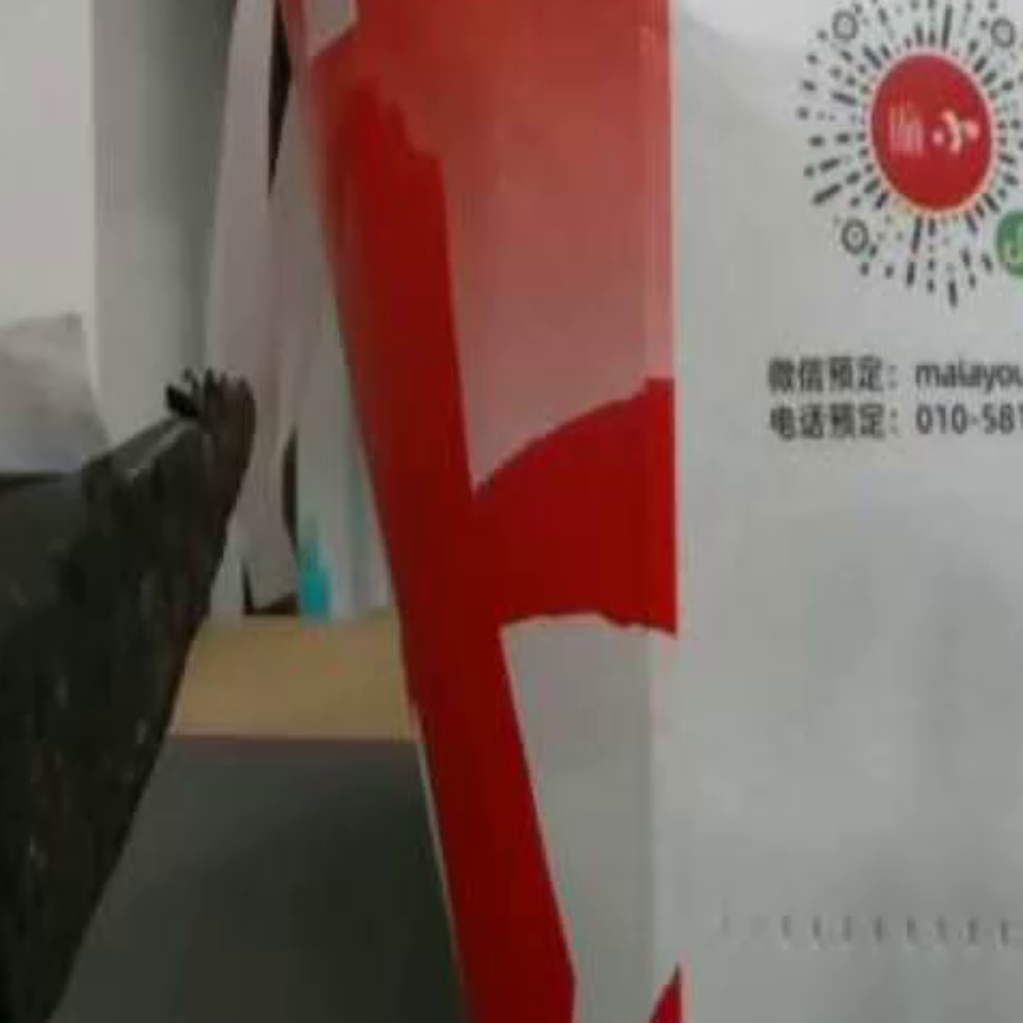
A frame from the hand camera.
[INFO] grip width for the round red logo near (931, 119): 2.2 centimetres.
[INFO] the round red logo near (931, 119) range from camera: 18.7 centimetres.
